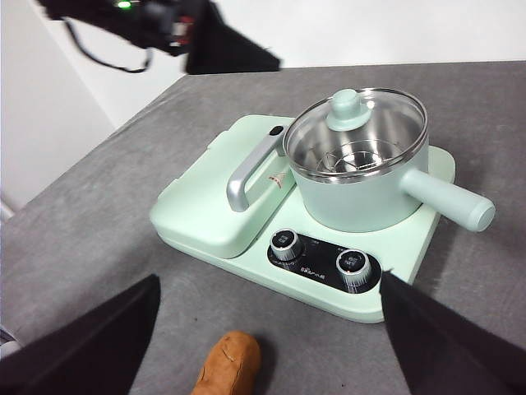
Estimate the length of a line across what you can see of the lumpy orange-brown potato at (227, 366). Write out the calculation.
Physical size ≈ 5.4 cm
Endpoints: (205, 359), (255, 376)
Size in pixels = sqrt((255 - 205)^2 + (376 - 359)^2) = 53 px
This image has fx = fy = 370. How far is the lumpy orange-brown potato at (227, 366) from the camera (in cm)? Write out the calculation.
Distance = focal length * physical size / size in pixels = 370 * 5.4 / 53 = 37.7 cm
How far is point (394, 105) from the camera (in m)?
0.423
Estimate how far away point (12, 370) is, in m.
0.070
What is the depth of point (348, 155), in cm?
42.9
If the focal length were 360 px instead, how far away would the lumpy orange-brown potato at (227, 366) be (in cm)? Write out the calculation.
Distance = focal length * physical size / size in pixels = 360 * 5.4 / 53 = 36.7 cm
